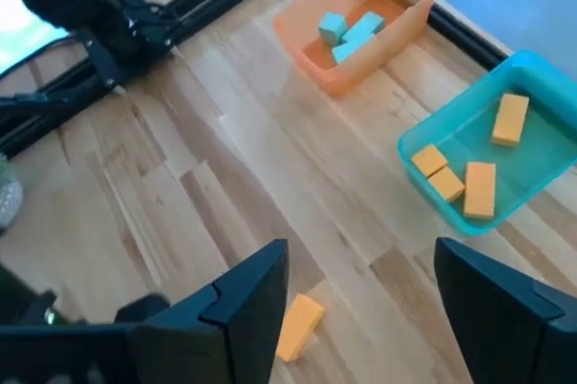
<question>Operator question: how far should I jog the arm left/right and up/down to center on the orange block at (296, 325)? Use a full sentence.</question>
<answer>The planar move that aligns the end effector with the orange block at (296, 325) is 4.7cm left and 19.3cm down.</answer>
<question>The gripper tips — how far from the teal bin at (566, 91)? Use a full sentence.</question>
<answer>The Euclidean distance from the gripper fingertips to the teal bin at (566, 91) is 36.8cm.</answer>
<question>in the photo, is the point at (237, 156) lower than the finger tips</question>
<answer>No.</answer>
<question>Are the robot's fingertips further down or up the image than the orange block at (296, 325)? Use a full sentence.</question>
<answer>In the image, the robot's fingertips appear further up.</answer>
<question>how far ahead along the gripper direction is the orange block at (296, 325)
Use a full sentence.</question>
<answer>Only counting the approach direction, the orange block at (296, 325) is forward of the fingertip plane by 18.4cm.</answer>
